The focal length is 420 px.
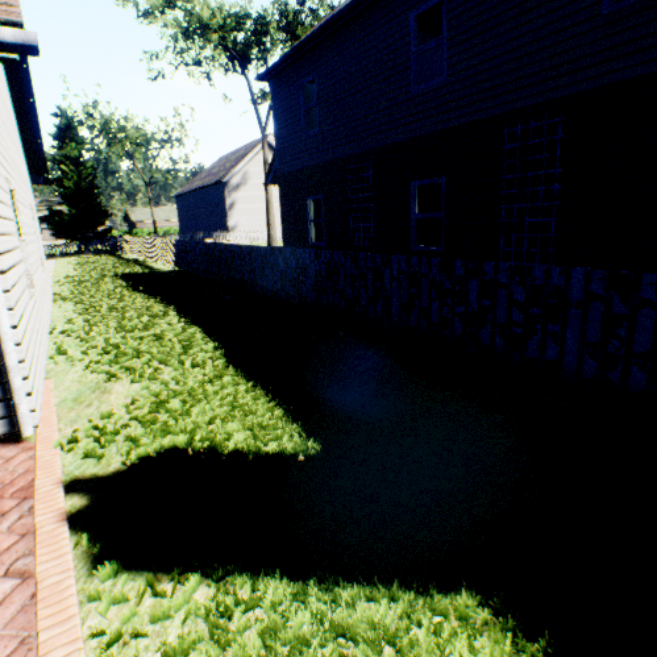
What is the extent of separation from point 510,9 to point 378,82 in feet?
11.8

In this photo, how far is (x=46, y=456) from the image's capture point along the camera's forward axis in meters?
3.61

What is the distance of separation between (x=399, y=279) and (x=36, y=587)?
536 cm

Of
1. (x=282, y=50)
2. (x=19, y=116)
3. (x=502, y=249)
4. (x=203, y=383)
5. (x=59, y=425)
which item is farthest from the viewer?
(x=282, y=50)

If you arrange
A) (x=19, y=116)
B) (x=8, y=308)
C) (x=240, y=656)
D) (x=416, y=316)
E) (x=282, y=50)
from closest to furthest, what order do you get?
1. (x=240, y=656)
2. (x=8, y=308)
3. (x=416, y=316)
4. (x=19, y=116)
5. (x=282, y=50)

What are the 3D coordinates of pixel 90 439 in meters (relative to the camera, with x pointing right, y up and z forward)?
(-2.26, -1.04, 3.94)

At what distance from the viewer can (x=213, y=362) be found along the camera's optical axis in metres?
5.46

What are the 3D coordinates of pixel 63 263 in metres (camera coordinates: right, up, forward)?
(-17.03, 4.17, 26.30)

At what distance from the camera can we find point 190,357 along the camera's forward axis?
567 cm

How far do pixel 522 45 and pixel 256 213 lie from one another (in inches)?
1457

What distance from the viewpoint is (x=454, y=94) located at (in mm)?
8505

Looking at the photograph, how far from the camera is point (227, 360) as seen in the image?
5484mm

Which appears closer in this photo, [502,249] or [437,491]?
[437,491]

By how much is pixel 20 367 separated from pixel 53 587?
2337 mm

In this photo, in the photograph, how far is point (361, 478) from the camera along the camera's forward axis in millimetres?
3109

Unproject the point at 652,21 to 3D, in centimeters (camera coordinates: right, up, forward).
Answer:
(436, 415, 573)

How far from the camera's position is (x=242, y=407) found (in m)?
4.15

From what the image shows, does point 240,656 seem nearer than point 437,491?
Yes

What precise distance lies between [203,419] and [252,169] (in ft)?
134

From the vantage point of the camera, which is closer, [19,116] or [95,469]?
[95,469]

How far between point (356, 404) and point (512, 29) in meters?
7.35

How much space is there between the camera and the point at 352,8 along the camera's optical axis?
10002 millimetres

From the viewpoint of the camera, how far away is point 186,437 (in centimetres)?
368
